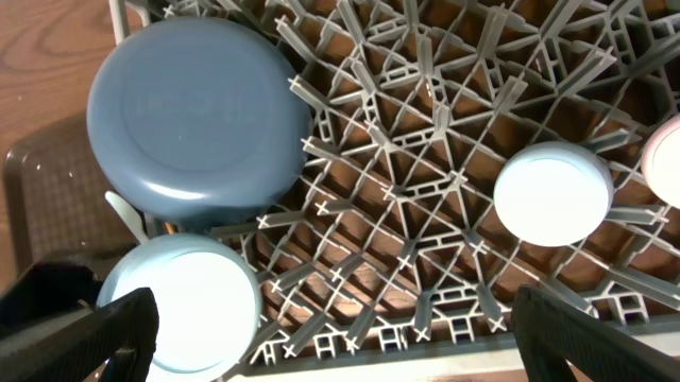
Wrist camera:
Given pixel 260,271 and pixel 492,231, the farther one from the lens is pixel 260,271.
The distance between the camera and pixel 315,92 comes out to 32 centimetres.
Between pixel 604,32 and pixel 550,325, the distance is 32 centimetres.
Of the two, pixel 550,325 and pixel 543,126, the one nearest the camera is pixel 550,325.
From the lens, pixel 48,23 is about 49 centimetres away.
The distance from the camera to pixel 604,32 is 28 centimetres.
The actual distance between pixel 543,126 and pixel 260,271 is close to 31 centimetres.
